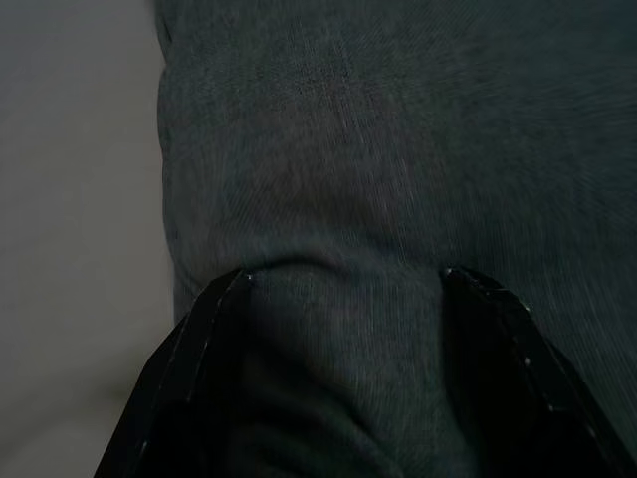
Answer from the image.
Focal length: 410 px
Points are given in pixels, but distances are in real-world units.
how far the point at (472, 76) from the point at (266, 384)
approx. 9.8 centimeters
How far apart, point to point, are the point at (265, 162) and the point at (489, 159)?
approx. 5.9 centimeters
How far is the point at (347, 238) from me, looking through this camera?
approx. 10.5 centimeters
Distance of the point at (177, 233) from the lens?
approx. 12.0 centimeters
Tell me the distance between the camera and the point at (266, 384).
approx. 9.6 centimeters
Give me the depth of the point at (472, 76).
approx. 11.2 centimeters
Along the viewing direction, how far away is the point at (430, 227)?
approx. 10.5 centimeters
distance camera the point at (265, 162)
approx. 10.9 centimeters
